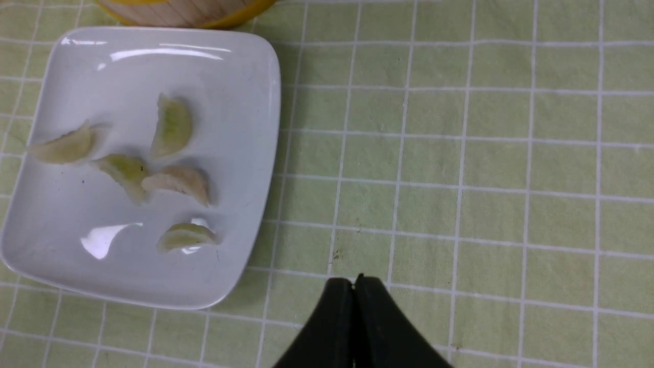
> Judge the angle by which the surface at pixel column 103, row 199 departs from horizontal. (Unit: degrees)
1°
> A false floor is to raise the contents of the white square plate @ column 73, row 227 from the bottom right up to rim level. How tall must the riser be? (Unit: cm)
1.7 cm
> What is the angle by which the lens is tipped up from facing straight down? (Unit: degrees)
18°
